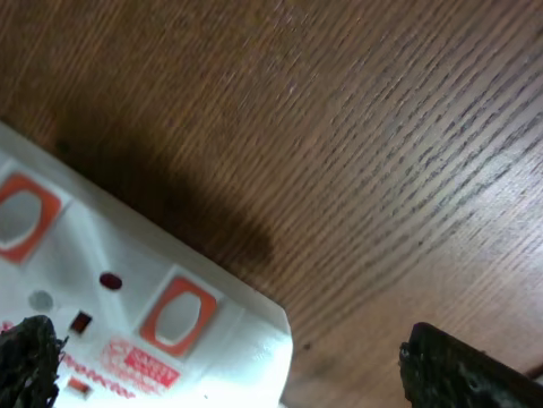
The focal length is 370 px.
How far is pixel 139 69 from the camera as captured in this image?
0.356 feet

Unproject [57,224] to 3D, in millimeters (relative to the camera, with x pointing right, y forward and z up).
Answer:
(-60, 97, -6)

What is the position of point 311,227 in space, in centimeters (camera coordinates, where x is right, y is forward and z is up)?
(1.4, 13.2, -0.8)

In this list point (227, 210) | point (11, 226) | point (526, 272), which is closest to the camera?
point (11, 226)

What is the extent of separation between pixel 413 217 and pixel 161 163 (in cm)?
9.0

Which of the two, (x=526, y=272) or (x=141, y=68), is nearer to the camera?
(x=141, y=68)

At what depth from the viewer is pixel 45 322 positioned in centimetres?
8.5

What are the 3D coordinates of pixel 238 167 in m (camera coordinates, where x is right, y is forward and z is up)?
(-0.011, 0.122, 0.012)

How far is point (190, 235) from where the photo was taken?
0.127 m

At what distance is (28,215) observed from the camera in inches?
3.73

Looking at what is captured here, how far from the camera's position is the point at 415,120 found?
125 mm

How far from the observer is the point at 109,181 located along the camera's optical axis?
4.63 inches

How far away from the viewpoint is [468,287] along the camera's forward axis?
148mm

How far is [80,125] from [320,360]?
12.6cm

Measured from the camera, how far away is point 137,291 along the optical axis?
0.344 ft

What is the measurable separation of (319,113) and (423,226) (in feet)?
0.184

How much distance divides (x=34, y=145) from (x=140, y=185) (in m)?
0.035

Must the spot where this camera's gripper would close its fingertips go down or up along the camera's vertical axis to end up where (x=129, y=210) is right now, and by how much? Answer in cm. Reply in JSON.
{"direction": "up", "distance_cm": 3.3}

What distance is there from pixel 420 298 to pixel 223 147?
95 mm

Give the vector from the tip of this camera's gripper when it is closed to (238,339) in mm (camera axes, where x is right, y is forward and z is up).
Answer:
(-1, 21, -8)

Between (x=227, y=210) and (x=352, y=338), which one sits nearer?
(x=227, y=210)

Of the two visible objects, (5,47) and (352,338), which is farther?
(352,338)

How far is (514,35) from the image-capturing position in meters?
0.120

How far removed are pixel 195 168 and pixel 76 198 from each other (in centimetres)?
3.8

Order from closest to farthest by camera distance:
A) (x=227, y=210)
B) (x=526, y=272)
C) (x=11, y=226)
(x=11, y=226) → (x=227, y=210) → (x=526, y=272)

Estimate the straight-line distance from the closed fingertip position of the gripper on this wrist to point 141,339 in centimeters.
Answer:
3.3

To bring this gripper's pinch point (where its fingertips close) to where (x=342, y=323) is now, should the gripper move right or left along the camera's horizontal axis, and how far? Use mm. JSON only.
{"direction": "right", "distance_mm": 37}
